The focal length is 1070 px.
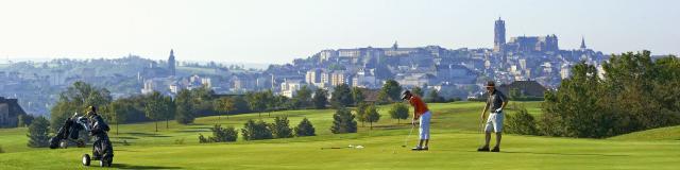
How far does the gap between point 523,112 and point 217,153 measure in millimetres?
49403

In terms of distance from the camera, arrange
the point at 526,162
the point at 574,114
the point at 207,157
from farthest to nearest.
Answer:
1. the point at 574,114
2. the point at 207,157
3. the point at 526,162

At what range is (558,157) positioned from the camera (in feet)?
84.4

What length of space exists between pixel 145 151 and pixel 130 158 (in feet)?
12.6

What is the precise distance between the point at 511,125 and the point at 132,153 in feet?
159

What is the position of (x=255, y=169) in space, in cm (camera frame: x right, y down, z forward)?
(-194, 194, 2456)

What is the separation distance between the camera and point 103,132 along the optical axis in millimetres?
26438

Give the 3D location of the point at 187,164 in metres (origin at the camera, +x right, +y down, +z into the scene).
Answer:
(-3.82, 1.99, 26.77)

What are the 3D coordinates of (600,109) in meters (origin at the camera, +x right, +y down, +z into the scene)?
(17.23, 1.65, 70.50)

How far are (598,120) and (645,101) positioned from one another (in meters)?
6.92

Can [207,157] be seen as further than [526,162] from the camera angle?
Yes

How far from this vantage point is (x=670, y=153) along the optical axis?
26.4 meters

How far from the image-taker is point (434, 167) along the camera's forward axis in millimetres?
23938

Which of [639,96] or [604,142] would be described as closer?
[604,142]

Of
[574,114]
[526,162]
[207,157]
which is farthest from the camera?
[574,114]

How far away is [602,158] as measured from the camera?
2527cm

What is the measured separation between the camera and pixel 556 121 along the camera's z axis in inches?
2820

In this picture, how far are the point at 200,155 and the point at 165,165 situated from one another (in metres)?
3.48

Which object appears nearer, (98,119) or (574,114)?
(98,119)

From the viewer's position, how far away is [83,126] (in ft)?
93.8

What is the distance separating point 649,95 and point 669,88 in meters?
2.18

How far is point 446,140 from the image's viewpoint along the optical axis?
3378cm

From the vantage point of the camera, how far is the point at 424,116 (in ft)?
95.5
